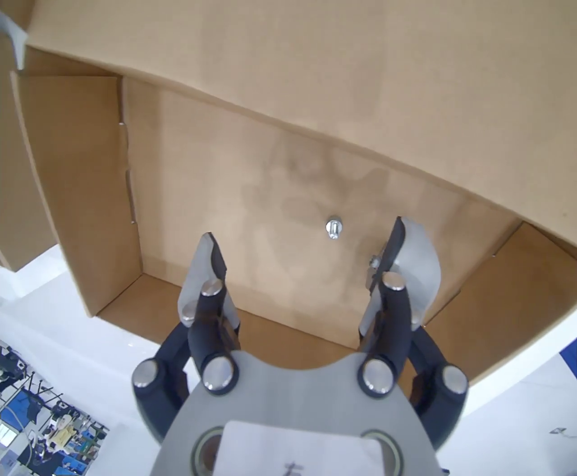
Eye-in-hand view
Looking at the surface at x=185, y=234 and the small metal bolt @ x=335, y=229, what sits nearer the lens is the small metal bolt @ x=335, y=229.
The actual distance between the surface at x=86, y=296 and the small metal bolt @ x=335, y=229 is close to 8.7 inches.
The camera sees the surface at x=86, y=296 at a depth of 6.8 inches.
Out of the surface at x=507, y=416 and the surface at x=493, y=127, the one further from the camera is the surface at x=507, y=416.
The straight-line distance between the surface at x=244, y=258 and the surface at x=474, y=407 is 14.9 inches.
